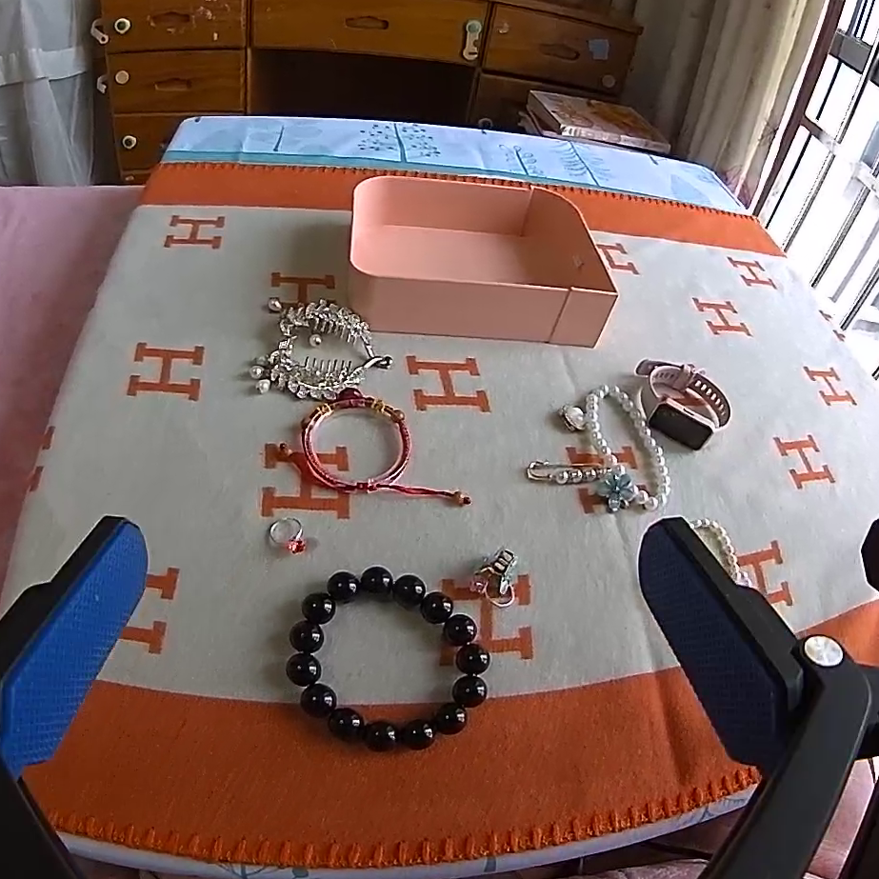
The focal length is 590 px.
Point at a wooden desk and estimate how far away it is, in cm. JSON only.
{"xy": [371, 28], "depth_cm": 108.4}
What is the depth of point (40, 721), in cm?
6.2
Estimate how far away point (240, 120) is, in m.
0.60
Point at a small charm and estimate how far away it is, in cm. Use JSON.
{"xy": [497, 570], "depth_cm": 27.2}
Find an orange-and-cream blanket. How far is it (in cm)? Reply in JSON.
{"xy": [819, 380], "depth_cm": 40.4}
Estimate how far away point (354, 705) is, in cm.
22.7
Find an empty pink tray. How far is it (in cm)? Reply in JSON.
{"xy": [567, 313], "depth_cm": 37.7}
